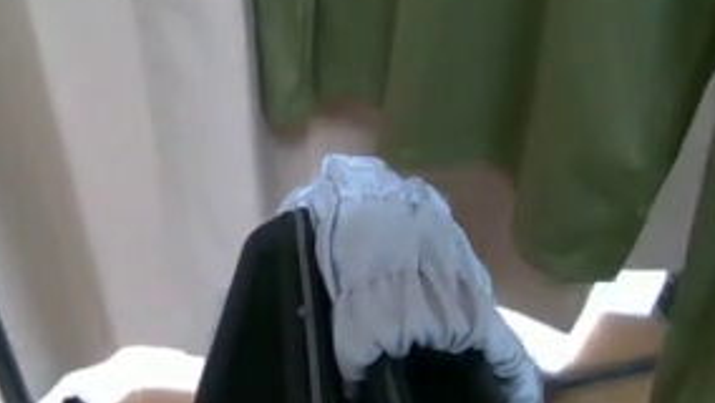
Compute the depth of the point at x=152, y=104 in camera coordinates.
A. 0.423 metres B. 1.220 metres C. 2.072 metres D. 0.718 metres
D

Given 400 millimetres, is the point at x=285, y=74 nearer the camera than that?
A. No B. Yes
A

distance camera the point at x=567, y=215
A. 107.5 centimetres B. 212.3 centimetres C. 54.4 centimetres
C

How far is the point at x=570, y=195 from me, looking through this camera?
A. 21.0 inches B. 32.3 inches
A

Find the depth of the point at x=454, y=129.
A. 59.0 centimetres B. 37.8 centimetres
A

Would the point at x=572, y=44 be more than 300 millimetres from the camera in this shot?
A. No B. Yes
B

